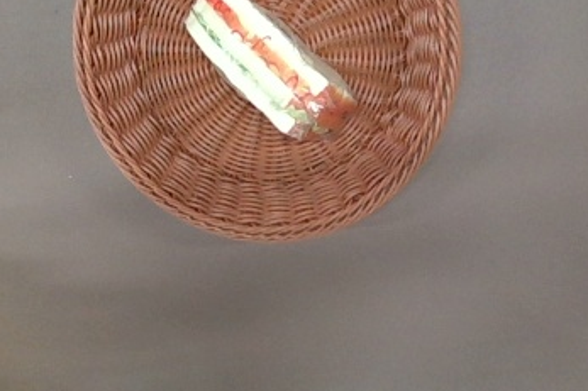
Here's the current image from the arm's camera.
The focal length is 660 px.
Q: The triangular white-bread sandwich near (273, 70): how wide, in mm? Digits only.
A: 53
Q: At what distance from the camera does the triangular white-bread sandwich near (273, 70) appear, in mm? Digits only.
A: 446
